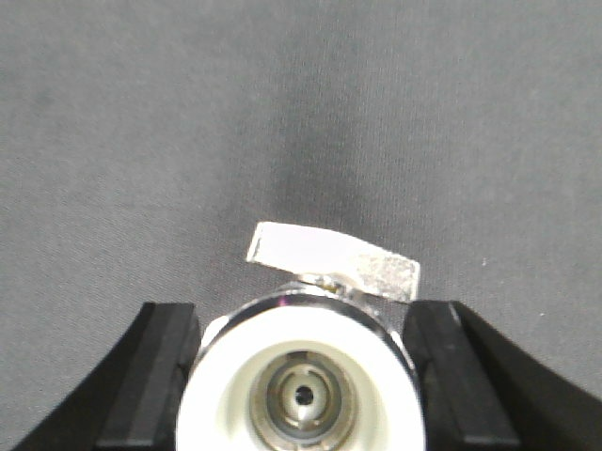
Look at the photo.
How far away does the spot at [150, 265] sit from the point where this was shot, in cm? About 31.0 cm
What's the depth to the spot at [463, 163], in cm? About 32.9 cm
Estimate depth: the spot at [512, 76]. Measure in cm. About 34.7 cm
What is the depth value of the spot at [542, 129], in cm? About 33.7 cm
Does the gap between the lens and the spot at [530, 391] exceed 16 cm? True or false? False
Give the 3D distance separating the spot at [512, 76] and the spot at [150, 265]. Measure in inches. About 11.5 in
